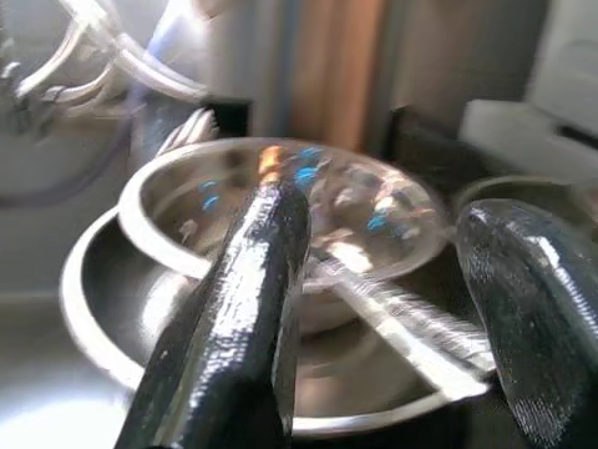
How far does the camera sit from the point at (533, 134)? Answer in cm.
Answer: The depth is 52.2 cm.
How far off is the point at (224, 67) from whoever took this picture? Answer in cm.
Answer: About 45.1 cm from the camera.
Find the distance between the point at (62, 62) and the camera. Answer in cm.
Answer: 50.4 cm from the camera.
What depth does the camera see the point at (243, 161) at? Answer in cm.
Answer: Around 27.9 cm.
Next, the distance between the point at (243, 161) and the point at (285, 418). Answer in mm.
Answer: Straight line: 223 mm.
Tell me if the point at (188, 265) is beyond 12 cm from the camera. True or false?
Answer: true
